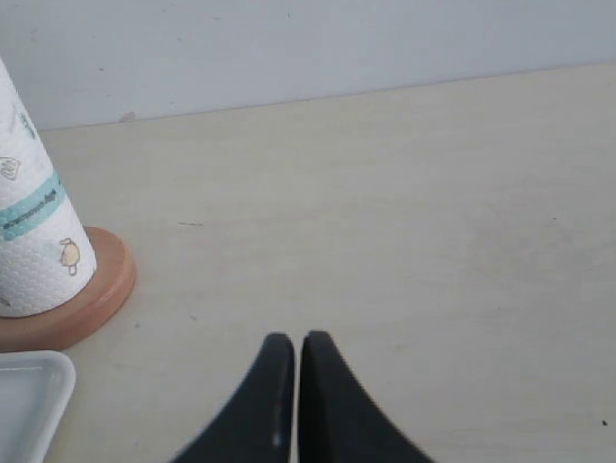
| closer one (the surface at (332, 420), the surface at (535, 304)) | the surface at (332, 420) |
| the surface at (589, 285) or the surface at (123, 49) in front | the surface at (589, 285) |
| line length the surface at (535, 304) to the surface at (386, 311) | 9.3 cm |
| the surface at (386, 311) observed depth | 36.6 cm |
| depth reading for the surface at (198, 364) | 35.0 cm |
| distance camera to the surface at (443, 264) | 39.6 cm |
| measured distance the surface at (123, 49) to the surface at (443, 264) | 43.4 cm |
